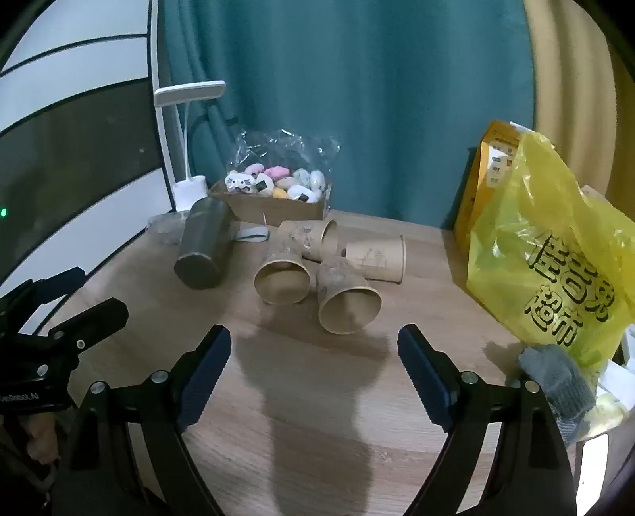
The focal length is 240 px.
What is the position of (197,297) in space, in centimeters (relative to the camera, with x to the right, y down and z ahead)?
(-19.6, 6.0, 36.5)

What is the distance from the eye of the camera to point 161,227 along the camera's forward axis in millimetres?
456

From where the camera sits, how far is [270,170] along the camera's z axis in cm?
49.1

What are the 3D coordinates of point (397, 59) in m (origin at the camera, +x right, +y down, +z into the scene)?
(0.175, -0.432, 0.371)

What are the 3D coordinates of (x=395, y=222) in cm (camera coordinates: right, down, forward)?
(18.7, -9.1, 55.5)

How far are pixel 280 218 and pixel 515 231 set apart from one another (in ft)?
1.459

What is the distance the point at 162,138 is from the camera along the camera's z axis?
0.480m

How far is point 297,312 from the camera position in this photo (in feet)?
1.149

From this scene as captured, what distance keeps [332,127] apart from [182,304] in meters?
0.473

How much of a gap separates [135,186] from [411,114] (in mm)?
663

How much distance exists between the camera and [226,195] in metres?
0.493

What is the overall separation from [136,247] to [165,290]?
218 millimetres

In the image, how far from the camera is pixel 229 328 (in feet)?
1.046

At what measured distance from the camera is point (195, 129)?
520 millimetres

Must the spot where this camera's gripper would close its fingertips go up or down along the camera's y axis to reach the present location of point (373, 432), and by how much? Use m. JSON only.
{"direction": "down", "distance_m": 0.141}

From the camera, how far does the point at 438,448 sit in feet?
0.575

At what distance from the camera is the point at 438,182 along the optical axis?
50.1cm

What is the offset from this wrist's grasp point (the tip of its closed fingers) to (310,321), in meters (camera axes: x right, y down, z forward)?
(-0.009, 0.048, 0.207)

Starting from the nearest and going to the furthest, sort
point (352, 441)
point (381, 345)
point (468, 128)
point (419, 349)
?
point (419, 349) < point (352, 441) < point (381, 345) < point (468, 128)

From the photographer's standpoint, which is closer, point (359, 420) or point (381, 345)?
point (359, 420)

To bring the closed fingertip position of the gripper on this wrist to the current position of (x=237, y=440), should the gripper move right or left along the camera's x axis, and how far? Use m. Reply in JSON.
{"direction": "left", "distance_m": 0.082}

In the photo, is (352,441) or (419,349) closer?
(419,349)

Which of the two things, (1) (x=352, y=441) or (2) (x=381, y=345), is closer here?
(1) (x=352, y=441)

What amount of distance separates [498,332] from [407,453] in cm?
22.8

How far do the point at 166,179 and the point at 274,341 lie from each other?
532mm

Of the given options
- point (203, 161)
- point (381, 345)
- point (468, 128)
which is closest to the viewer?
point (381, 345)

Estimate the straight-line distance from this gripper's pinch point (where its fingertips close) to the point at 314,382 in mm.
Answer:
164
